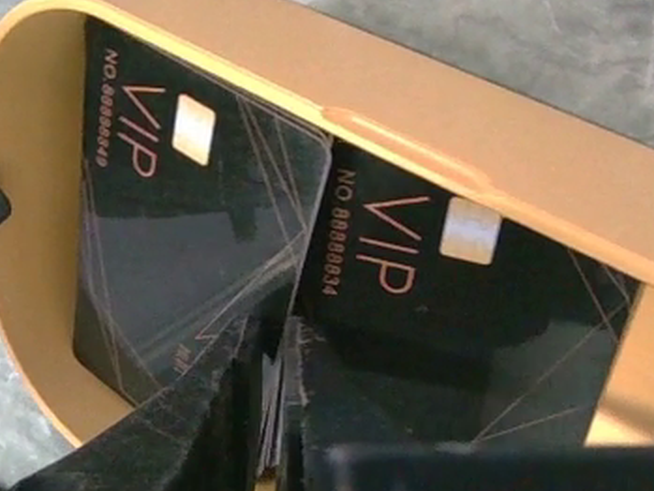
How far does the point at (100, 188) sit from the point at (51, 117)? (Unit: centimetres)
1.7 cm
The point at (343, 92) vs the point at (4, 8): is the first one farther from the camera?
No
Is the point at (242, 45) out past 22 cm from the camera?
No
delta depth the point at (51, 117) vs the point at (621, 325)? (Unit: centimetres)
2.9 cm
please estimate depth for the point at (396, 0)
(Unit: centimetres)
14.6 cm
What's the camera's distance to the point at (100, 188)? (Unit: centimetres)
16.7 cm
